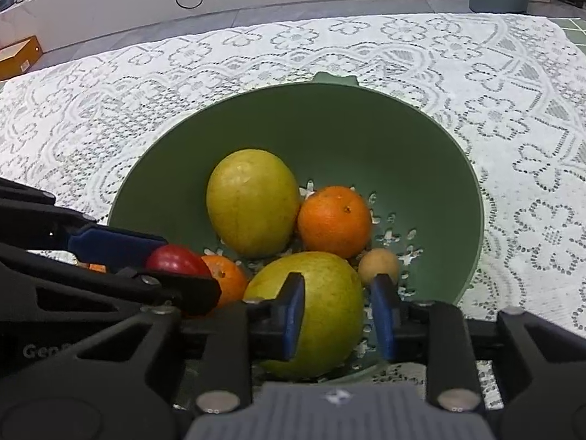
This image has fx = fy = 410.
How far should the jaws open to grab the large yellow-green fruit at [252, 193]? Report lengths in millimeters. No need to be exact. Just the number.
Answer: 57
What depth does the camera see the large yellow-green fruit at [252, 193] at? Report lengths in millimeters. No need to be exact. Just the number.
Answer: 236
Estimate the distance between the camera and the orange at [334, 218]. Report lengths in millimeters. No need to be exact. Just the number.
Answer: 241
